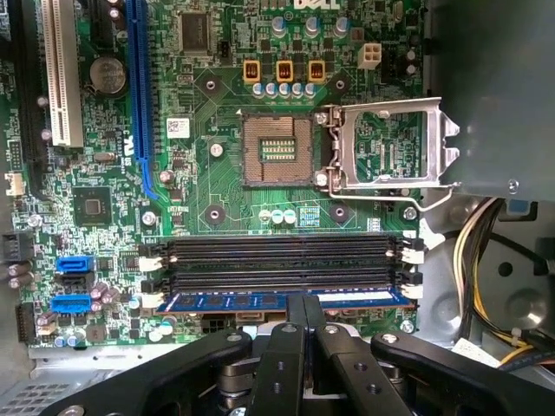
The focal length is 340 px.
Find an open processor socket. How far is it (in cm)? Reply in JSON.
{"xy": [277, 150], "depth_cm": 20.1}
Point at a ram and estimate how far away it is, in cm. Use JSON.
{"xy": [226, 302], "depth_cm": 19.0}
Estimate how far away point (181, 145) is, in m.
0.20
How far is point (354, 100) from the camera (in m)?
0.20
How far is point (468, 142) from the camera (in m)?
0.17
